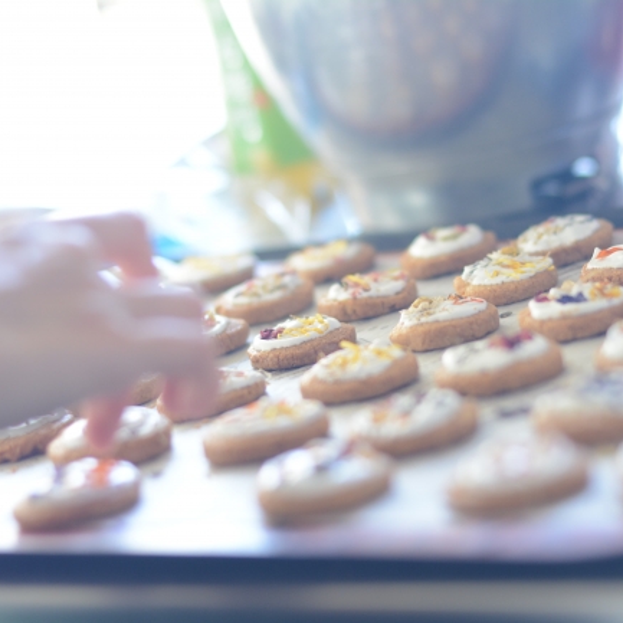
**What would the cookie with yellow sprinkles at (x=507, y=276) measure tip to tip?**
5.5 cm

